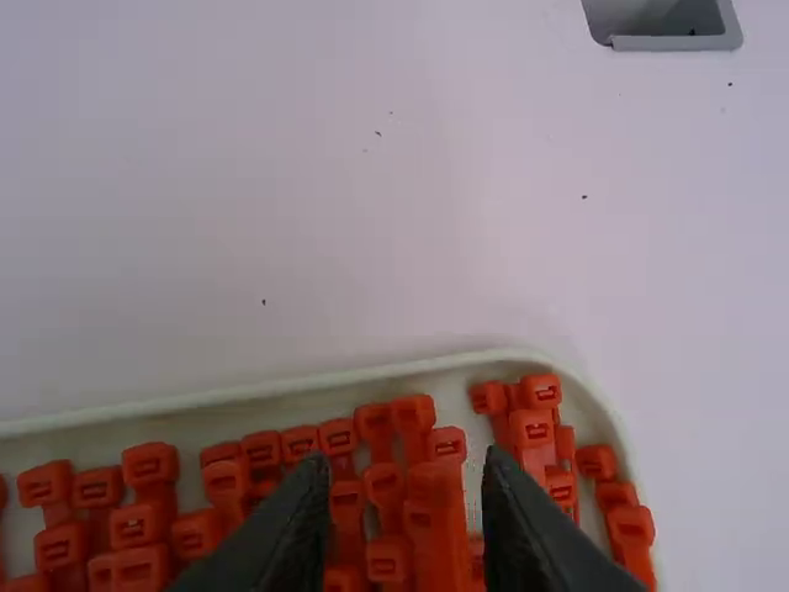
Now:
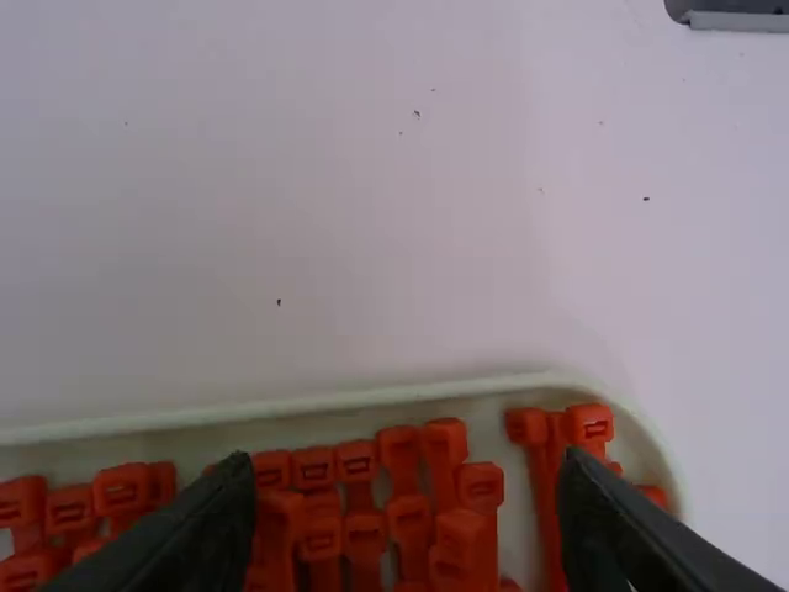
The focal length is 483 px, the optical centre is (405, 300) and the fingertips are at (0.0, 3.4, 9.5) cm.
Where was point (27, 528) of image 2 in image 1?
[56, 505]
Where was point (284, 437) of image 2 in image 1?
[273, 418]
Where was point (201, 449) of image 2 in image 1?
[205, 429]
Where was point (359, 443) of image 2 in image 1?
[339, 420]
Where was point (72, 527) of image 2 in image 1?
[97, 502]
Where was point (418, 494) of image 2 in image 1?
[392, 461]
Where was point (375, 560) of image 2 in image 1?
[355, 520]
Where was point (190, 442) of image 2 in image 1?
[196, 423]
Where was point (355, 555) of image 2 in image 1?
[338, 517]
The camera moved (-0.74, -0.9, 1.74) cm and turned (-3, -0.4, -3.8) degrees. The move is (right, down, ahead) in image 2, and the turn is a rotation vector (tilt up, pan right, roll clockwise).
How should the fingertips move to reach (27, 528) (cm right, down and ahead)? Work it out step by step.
Same point in image 1: (56, 505)
Lens distortion: small
Without the rotation = (56, 505) rotated by (3, 0.4, 3.8) degrees = (56, 452)
Parallax in y = 452 - 528 = -76 px
Pixels from centre = 452 - 300 = 152 px
Depth = (focal length * move down - pixels from centre * move ahead) / parallax = (483 * (-0.9) - 152 * 1.74) / (-76) = (-434.7 - 264.48) / (-76) = -699.18 / (-76) = 9.2 cm
Right of the camera = (x - centre x) * depth / focal length = (27 - 405) * 9.2 / 483 = -7.2 cm
Down from the camera = (y - centre y) * depth / focal length = (528 - 300) * 9.2 / 483 = 4.3 cm
From the fingertips = (right, down, depth) - fingertips = (-7.2, 4.3, 9.2) - (0.0, 3.4, 9.5) = (-7.2, 0.9, -0.3) cm
If I closed now, would that point be between the fingertips? no
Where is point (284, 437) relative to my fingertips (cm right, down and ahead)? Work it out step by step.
Same point in image 1: (273, 418)
Lens distortion: small
Without the rotation = (273, 418) rotated by (3, 0.4, 3.8) degrees = (271, 383)
Parallax in y = 383 - 437 = -54 px
Pixels from centre = 383 - 300 = 83 px
Depth = (focal length * move down - pixels from centre * move ahead) / parallax = (483 * (-0.9) - 83 * 1.74) / (-54) = (-434.7 - 144.42) / (-54) = -579.12 / (-54) = 10.7 cm
Right of the camera = (x - centre x) * depth / focal length = (284 - 405) * 10.7 / 483 = -2.7 cm
Down from the camera = (y - centre y) * depth / focal length = (437 - 300) * 10.7 / 483 = 3.0 cm
From the fingertips = (right, down, depth) - fingertips = (-2.7, 3.0, 10.7) - (0.0, 3.4, 9.5) = (-2.7, -0.4, 1.2) cm
If I closed now, would that point be between the fingertips? maybe
